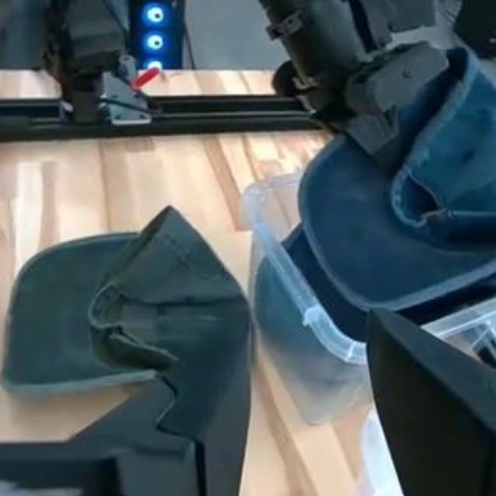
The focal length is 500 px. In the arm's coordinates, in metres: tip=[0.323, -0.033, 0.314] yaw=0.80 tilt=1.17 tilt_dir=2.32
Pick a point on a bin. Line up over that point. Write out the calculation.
Bin: pixel (297, 346)
Where the gripper would land: below the image
Gap right in the image ~ 0.048 m
Gap up in the image ~ 0.209 m
Image right, in the arm's axes = (cos(yaw), sin(yaw)) = (cos(0.80), sin(0.80)) = (0.697, 0.717)
Image up, in the arm's axes = (-sin(yaw), cos(yaw)) = (-0.717, 0.697)
Move = gap right * image right + gap up * image up = 0.048 * (0.697, 0.717) + 0.209 * (-0.717, 0.697) = (-0.116, 0.180) m
New position = tip + move = (0.323, -0.033) + (-0.116, 0.180) = (0.207, 0.147) m
Distance to move = sqrt((-0.116)**2 + 0.180**2) = 0.214 m
Lined up before moving (within 0.02 m)? 0.214 >= 0.02, so no
